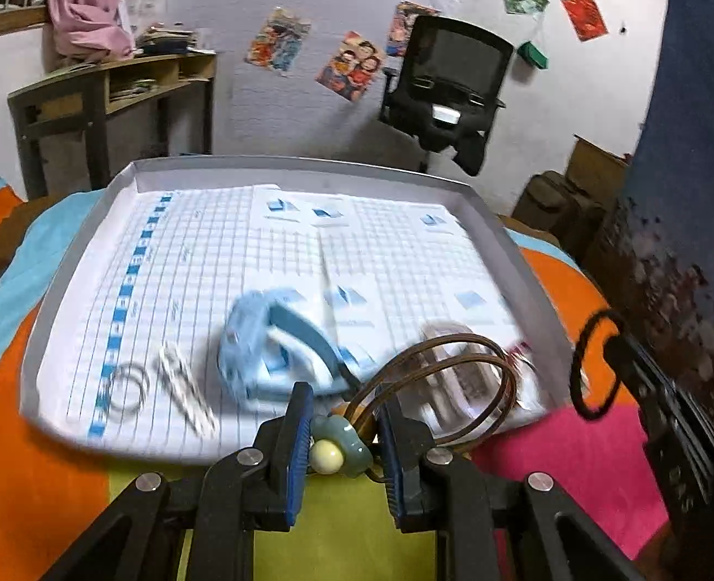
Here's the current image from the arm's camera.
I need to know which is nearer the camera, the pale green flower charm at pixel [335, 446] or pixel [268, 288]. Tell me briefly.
The pale green flower charm at pixel [335, 446], I think.
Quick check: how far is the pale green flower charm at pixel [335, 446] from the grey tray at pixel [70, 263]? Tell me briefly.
It's about 8.6 inches.
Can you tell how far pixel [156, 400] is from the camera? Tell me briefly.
Maybe 6.0 inches.
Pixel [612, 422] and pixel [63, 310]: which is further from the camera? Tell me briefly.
The more distant is pixel [612, 422].
